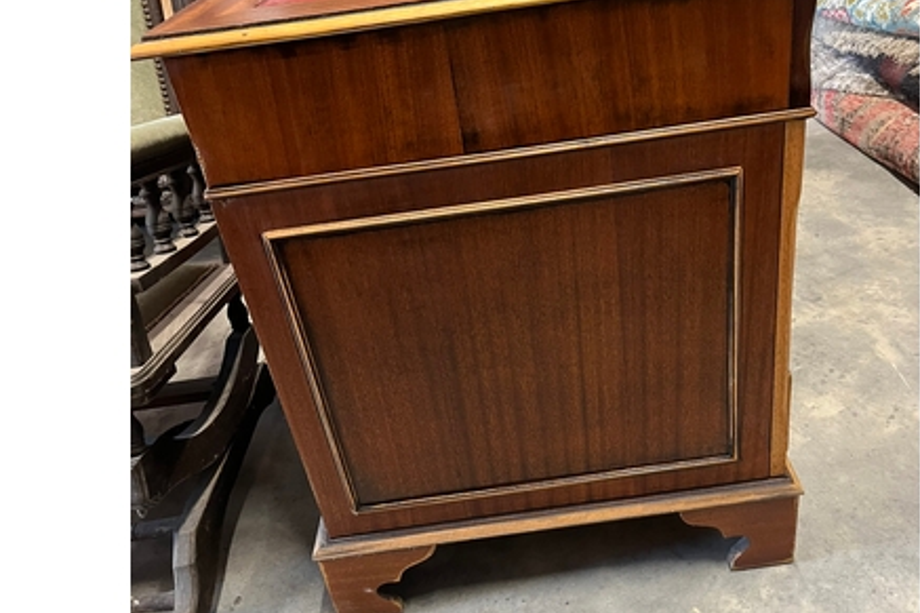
range the desk plinth base seen at (x=693, y=508) to the dark wood furniture seen at (x=516, y=213) (mm) = 437
the desk plinth base range from camera (mm) = 1341
sensor-to-wooden desk edge distance (mm) = 1042
depth reading for the desk side panel seen at (x=510, y=346) (mm) = 1236
depth reading for the spot at pixel (x=708, y=295) (mm) = 1219
the mahogany wood panel seen at (x=449, y=287) to the wooden desk edge seen at (x=485, y=3) straight line (mm) = 307
